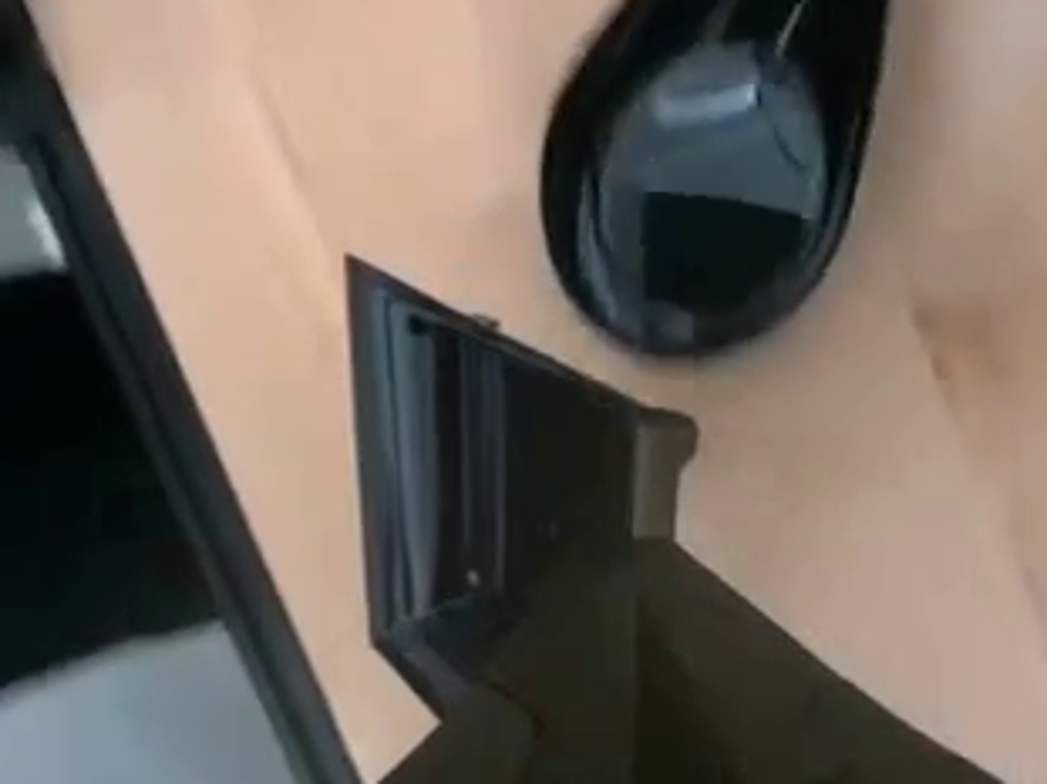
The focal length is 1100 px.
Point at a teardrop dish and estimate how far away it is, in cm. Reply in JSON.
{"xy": [735, 126], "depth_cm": 14.9}
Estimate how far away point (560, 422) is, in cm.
11.3
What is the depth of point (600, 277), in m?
0.167
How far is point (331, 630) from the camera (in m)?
0.228
